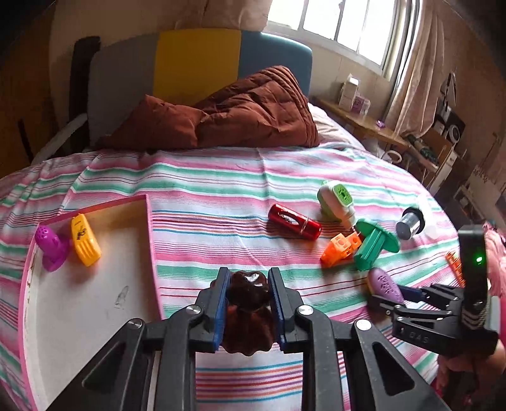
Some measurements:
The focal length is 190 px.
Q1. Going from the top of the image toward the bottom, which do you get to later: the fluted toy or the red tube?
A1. the fluted toy

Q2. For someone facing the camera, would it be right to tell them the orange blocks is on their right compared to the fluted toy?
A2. no

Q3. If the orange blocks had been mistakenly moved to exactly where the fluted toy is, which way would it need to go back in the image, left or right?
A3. right

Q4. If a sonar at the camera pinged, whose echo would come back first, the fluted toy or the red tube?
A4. the fluted toy

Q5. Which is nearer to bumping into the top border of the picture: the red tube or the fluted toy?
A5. the red tube

